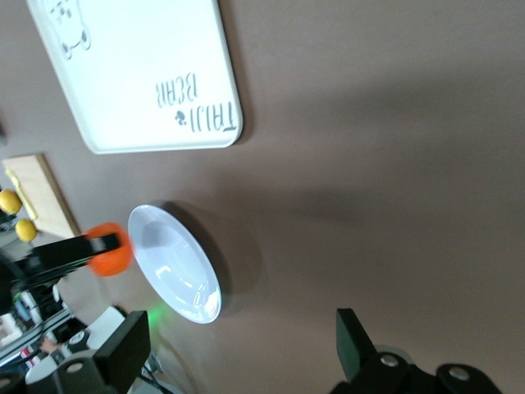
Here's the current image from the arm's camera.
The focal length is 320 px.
Determine if the plate at pixel (176,266) is positioned left of the end effector. Write 1 for yes and 0 for no.
1
Straight-line distance, gripper fingertips to the orange at pixel (111,255) in cm? A rough figure will do.
37 cm
Is the gripper going to be short of the plate at pixel (176,266) even after moving 92 cm in the direction it points? Write 1 for yes and 0 for no.
0
